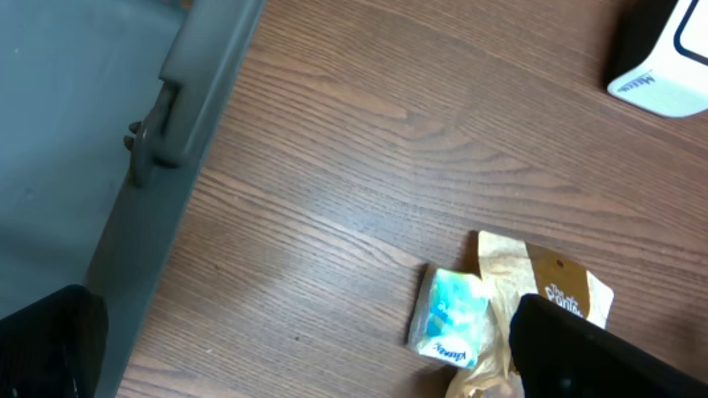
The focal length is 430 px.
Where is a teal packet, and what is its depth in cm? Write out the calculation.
Location: (448, 320)
Opposite edges: (439, 358), (461, 274)
Size in the image = sqrt((461 - 439)^2 + (358 - 274)^2) = 87 px
True size: about 7.1 cm
Distance = focal length * true size / size in the image = 430 * 7.1 / 87 = 35.1 cm
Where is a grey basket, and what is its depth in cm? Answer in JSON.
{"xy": [41, 12], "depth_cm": 34.8}
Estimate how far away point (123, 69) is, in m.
0.351
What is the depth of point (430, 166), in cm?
40.0
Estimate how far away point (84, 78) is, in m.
0.347
